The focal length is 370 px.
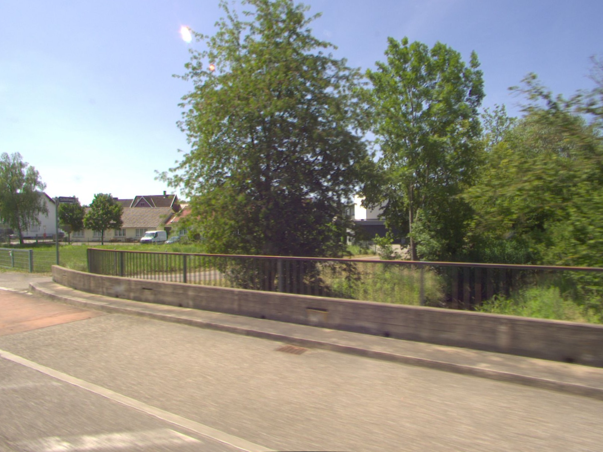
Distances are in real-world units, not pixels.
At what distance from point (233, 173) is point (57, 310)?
18.9 feet

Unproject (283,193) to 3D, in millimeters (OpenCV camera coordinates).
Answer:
(-504, -884, 10635)

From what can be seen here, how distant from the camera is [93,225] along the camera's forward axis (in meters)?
59.3

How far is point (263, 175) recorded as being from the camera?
11122 millimetres

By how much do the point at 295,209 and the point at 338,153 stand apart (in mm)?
1892

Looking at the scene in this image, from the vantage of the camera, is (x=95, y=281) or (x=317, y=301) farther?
(x=317, y=301)

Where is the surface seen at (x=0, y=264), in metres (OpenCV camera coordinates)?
(-16.20, 1.99, 20.07)

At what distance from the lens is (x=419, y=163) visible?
82.0 ft

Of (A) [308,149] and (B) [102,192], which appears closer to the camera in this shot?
(A) [308,149]

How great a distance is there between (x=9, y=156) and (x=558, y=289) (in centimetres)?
7215

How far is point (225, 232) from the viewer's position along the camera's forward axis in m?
10.1

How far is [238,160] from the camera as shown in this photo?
13.2 m

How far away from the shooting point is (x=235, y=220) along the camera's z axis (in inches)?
417

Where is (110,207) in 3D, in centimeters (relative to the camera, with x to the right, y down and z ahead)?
(-3041, -289, 5959)

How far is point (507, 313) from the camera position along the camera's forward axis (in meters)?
13.7

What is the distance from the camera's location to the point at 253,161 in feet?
34.7

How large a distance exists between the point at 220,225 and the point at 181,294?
10.7ft

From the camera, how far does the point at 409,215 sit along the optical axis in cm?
2530

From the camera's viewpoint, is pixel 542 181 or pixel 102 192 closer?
pixel 542 181

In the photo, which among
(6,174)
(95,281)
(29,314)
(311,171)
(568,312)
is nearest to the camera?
(29,314)

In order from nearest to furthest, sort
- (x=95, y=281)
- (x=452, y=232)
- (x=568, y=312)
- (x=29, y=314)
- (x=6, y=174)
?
(x=29, y=314), (x=95, y=281), (x=568, y=312), (x=452, y=232), (x=6, y=174)

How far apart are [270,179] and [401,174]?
396 inches

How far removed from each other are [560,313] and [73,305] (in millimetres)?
14346
